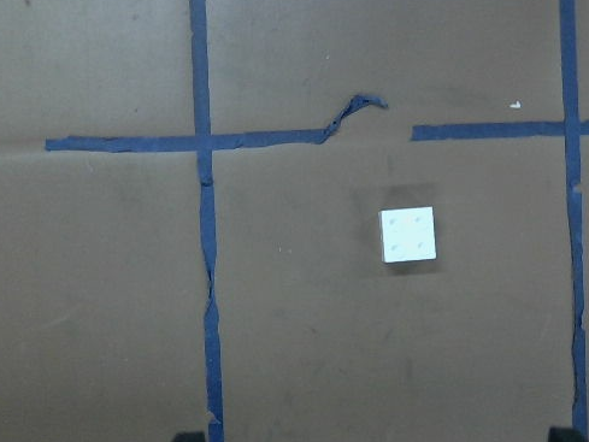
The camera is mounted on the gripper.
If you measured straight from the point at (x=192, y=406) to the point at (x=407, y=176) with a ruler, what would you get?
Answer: It's about 20.5 centimetres.
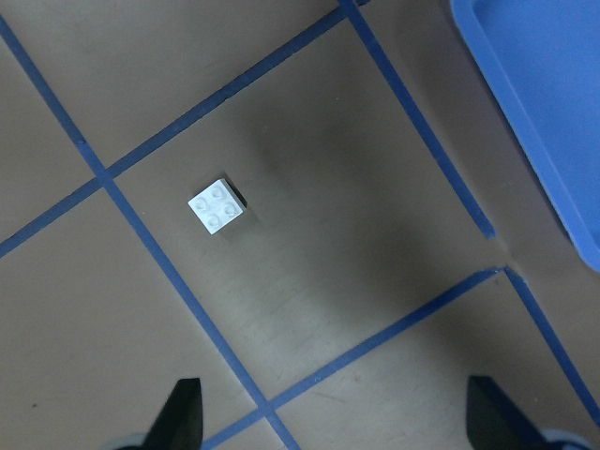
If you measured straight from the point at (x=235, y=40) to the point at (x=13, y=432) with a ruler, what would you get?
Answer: It's about 34.5 centimetres.
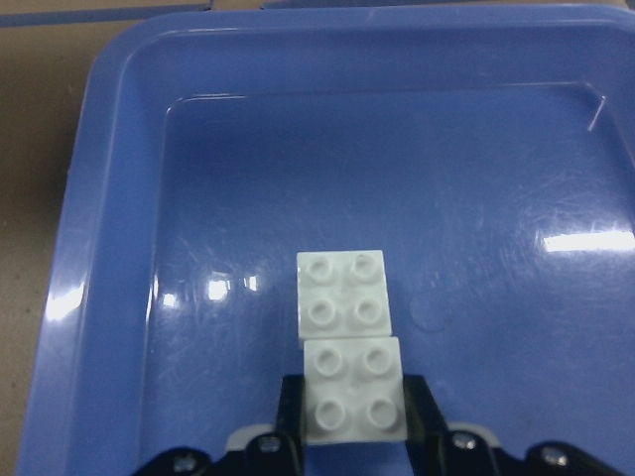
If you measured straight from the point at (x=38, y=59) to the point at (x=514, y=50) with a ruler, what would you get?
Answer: It's about 24.1 centimetres.
